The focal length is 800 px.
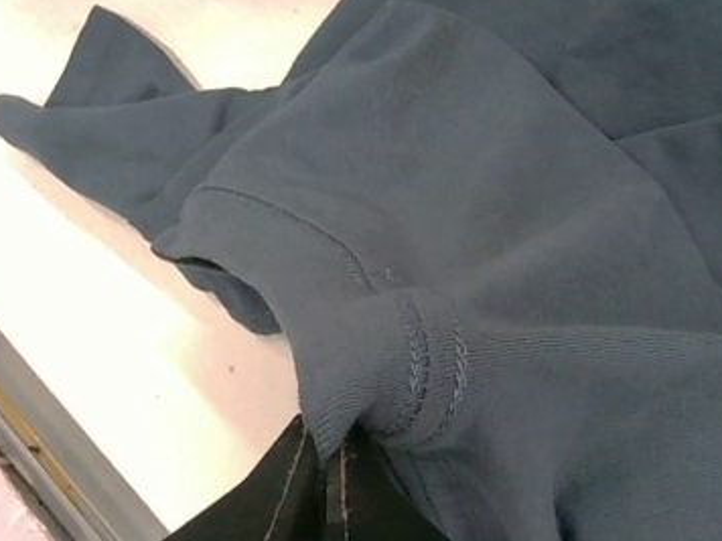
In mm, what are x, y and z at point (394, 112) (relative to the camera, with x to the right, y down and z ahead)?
(11, -52, 269)

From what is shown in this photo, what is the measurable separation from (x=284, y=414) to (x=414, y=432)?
0.186 metres

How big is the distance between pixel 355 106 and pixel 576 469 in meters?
0.141

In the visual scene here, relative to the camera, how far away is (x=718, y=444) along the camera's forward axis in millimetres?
188

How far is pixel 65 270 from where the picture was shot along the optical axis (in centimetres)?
37.6

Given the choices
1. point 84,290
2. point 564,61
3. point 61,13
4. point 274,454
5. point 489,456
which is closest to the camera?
point 274,454

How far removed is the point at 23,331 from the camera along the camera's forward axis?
1.234 feet

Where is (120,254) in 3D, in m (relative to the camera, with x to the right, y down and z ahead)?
(-0.111, -0.007, 0.368)

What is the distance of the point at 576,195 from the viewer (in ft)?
0.843

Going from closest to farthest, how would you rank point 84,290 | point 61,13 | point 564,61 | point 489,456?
1. point 489,456
2. point 564,61
3. point 84,290
4. point 61,13

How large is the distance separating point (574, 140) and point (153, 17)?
0.224 m

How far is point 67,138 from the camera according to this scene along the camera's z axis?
0.366 m

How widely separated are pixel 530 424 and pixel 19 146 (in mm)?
310

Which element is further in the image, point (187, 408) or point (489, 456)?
point (187, 408)

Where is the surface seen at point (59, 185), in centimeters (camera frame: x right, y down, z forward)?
(-14.6, -4.1, 38.8)

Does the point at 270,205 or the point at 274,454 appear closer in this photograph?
the point at 274,454

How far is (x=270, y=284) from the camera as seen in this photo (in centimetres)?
17.4

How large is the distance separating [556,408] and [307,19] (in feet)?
0.807

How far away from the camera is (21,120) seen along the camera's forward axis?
15.05 inches

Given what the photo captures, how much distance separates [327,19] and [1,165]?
0.609ft

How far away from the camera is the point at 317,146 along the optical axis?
0.256 meters

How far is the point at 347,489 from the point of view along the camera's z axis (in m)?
0.103
